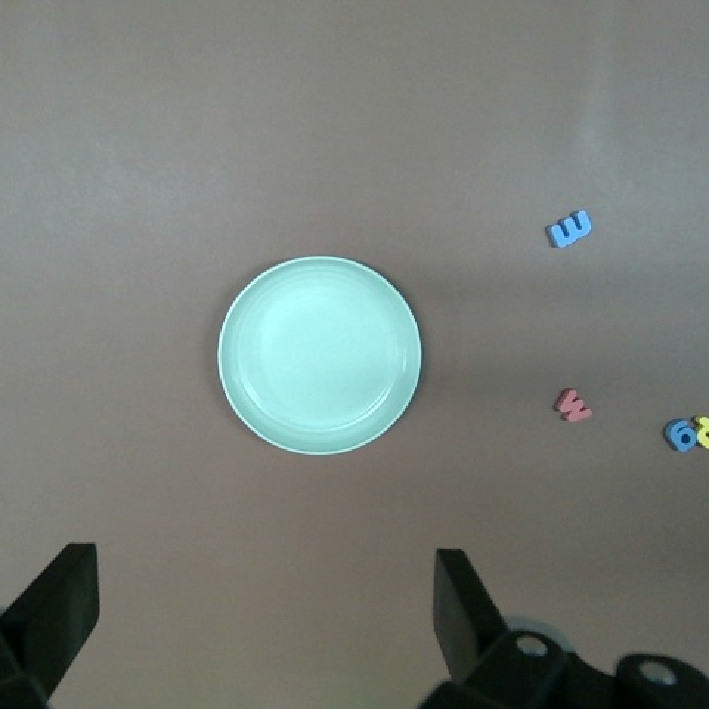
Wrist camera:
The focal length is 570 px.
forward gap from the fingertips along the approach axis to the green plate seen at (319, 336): 421 mm
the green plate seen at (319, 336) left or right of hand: right
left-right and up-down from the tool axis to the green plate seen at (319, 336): 26 mm right, then 51 mm up
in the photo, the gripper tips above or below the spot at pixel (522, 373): below
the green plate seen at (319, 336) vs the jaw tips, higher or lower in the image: higher
